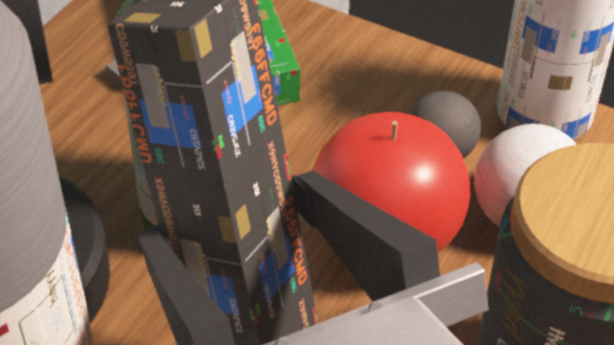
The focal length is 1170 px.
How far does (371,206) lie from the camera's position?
43.6 centimetres

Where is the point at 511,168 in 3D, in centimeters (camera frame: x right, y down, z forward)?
(9.9, -0.2, 57.9)

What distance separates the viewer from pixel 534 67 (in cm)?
62.3

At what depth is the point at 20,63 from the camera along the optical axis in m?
0.35

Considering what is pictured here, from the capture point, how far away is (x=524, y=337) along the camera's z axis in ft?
1.57

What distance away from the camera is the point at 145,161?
0.45 m

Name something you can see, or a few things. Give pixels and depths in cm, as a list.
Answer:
- jar (592, 292): 44.5 cm
- can (567, 11): 59.0 cm
- box (217, 151): 42.8 cm

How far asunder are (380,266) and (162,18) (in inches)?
4.62

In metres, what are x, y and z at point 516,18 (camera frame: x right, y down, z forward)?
(0.108, -0.080, 0.619)

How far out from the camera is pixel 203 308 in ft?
1.27

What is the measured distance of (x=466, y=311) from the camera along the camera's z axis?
16.03 inches

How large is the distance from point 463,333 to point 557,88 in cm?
14.5

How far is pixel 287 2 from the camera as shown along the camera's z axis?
74.8 centimetres
